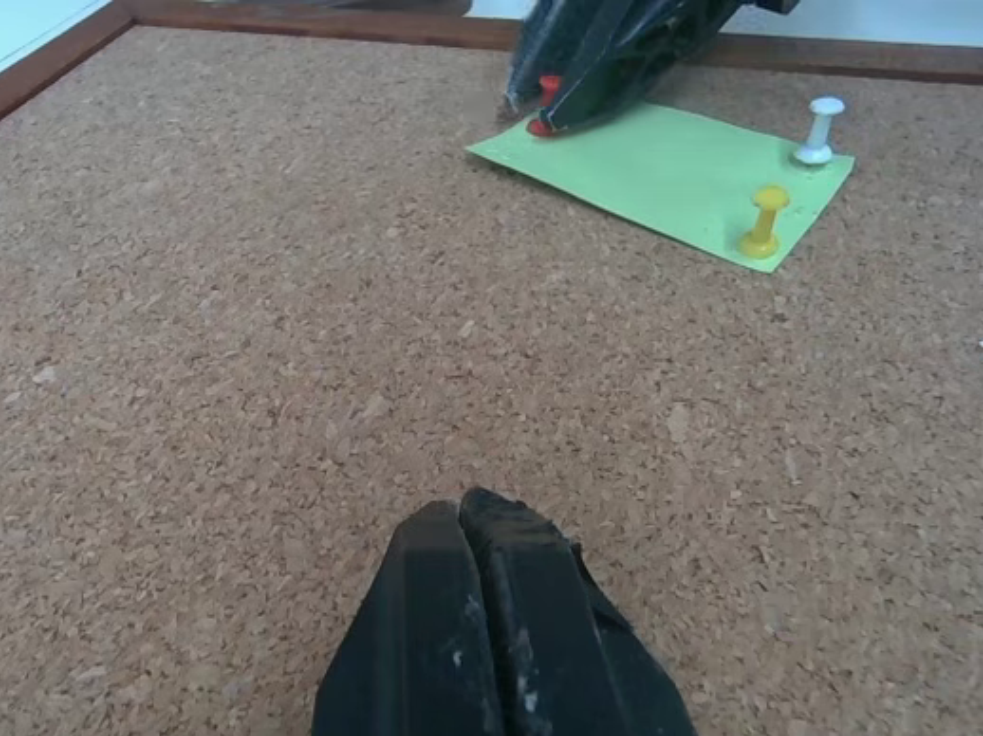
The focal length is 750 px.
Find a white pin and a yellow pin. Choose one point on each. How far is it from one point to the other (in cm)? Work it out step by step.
White pin: at (813, 152), depth ~ 16.6 cm
Yellow pin: at (758, 245), depth ~ 14.9 cm
Gap in the image plane ~ 3.3 cm
Depth gap = 16.6 - 14.9 = 1.7 cm
Total distance = sqrt(gap in the image plane**2 + depth gap**2) = sqrt(3.3**2 + 1.7**2) = 3.7 cm
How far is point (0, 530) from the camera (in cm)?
11.6
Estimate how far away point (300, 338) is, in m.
0.14
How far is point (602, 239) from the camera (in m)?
0.15
